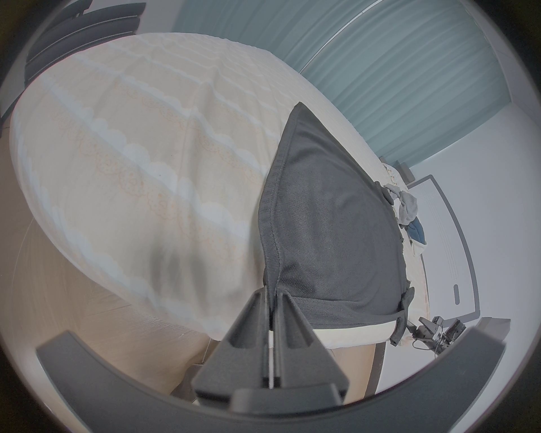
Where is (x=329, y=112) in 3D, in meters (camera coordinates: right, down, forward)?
(0.301, -0.520, 0.604)

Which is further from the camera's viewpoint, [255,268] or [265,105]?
[265,105]

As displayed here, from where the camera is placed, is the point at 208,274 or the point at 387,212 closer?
the point at 208,274

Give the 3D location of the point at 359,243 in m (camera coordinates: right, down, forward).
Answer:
(0.153, 0.047, 0.225)

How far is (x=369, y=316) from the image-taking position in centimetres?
18.6

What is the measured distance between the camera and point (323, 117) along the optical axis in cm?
44.1

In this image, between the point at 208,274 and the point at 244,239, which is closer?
the point at 208,274

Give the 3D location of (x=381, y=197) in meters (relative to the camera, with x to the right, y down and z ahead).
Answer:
(0.361, -0.061, 0.401)

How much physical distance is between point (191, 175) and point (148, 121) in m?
0.074

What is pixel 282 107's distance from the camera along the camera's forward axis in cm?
27.1

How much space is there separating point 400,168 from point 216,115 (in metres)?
2.173

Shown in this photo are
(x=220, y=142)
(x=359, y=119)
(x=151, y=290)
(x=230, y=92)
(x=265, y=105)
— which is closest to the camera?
(x=151, y=290)

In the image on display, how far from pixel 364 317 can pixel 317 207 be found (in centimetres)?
19.2

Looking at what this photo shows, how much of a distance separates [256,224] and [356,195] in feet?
0.830

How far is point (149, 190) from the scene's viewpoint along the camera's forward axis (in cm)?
8.4

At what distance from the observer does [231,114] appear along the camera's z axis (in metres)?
0.165

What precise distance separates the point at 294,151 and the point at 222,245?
17.3cm

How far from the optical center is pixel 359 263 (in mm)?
208

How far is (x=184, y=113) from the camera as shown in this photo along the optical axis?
12.1 centimetres

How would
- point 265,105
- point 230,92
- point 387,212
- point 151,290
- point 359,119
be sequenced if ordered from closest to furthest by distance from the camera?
point 151,290, point 230,92, point 265,105, point 387,212, point 359,119

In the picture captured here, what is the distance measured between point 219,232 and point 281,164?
0.376 feet

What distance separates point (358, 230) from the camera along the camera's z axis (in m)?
0.236

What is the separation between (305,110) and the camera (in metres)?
0.302
